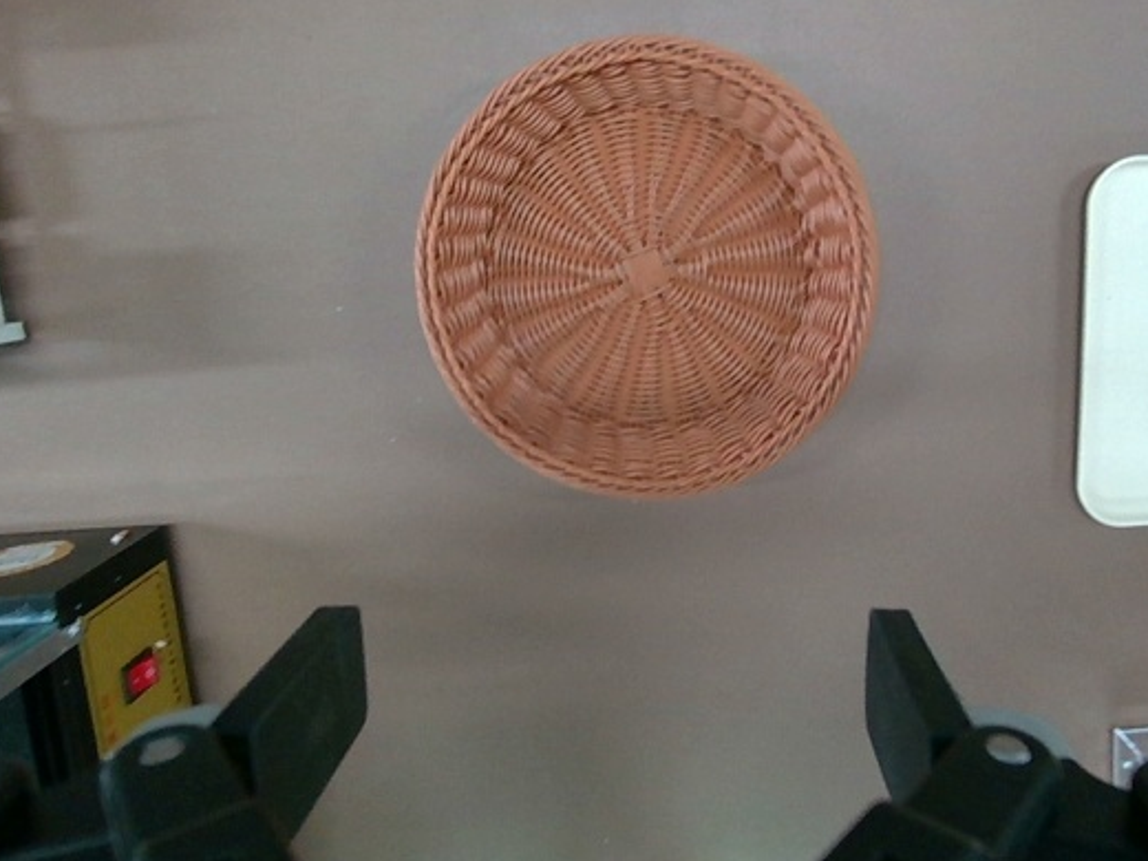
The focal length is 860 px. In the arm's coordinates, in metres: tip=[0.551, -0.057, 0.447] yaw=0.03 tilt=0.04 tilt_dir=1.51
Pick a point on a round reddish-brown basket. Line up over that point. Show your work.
Round reddish-brown basket: at (647, 266)
Spot straight below the gripper: (662, 344)
Gap right in the picture ≈ -0.009 m
Gap up in the picture ≈ 0.054 m
Picture right, in the arm's axes = (cos(yaw), sin(yaw)) = (cos(0.03), sin(0.03)) = (1.000, 0.030)
Picture up, in the arm's axes = (-sin(yaw), cos(yaw)) = (-0.030, 1.000)
Move = gap right × picture right + gap up × picture up = -0.009 × (1.000, 0.030) + 0.054 × (-0.030, 1.000) = (-0.011, 0.054) m
New position = tip + move = (0.551, -0.057) + (-0.011, 0.054) = (0.540, -0.003) m
Distance to move = √((-0.011)² + 0.054²) = 0.055 m
Already lined up (within 0.02 m)? 0.055 ≥ 0.02, so no
